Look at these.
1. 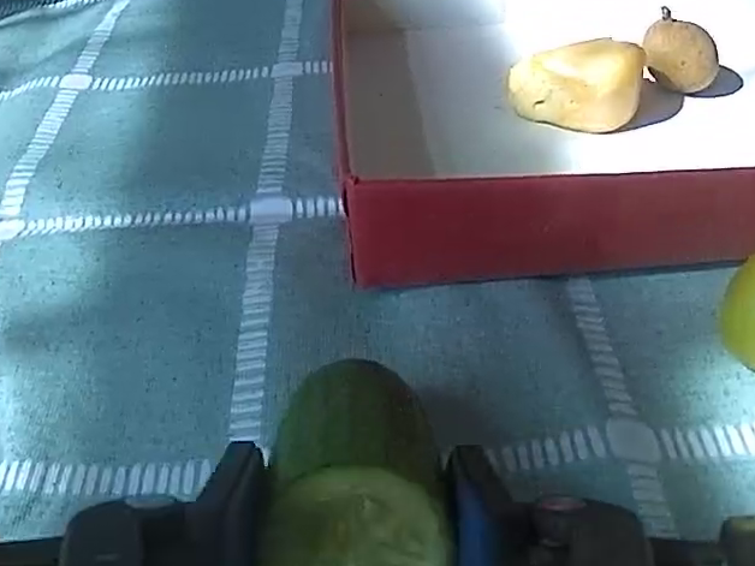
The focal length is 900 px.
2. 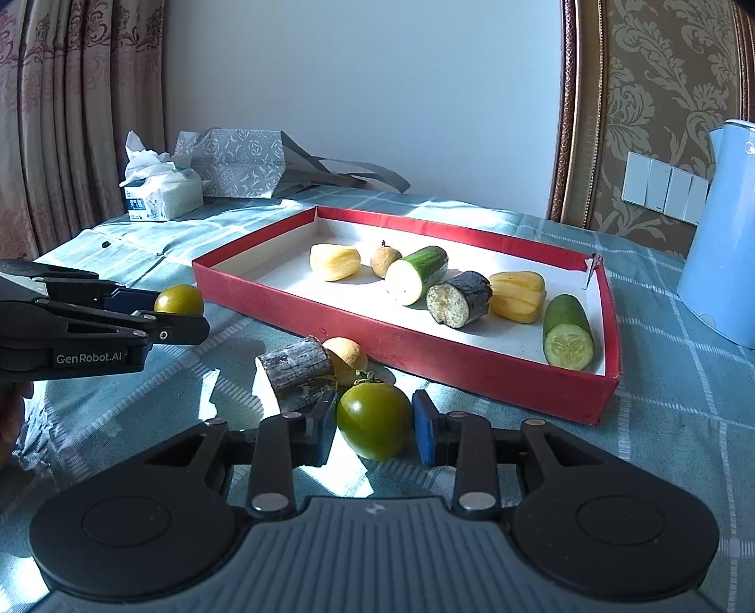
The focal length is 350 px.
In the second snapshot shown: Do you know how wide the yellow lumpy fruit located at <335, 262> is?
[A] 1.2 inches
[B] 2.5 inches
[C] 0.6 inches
A
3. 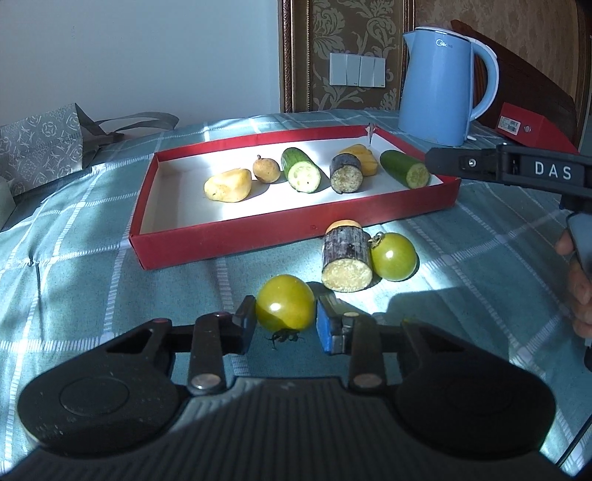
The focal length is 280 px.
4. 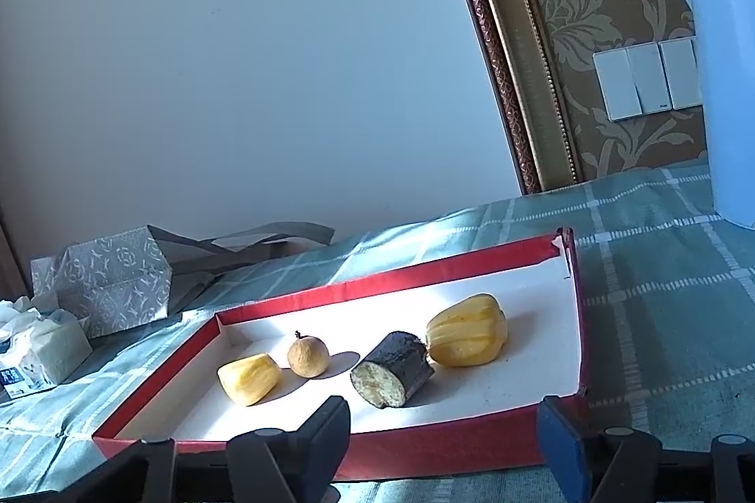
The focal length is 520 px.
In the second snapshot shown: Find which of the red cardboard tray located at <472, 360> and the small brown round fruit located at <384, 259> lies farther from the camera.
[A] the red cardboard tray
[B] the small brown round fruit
B
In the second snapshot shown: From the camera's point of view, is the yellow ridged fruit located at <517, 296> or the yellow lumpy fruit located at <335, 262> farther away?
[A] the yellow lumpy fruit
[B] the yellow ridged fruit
A
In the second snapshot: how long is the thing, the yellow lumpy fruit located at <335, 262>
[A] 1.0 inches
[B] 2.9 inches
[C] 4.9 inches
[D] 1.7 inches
D
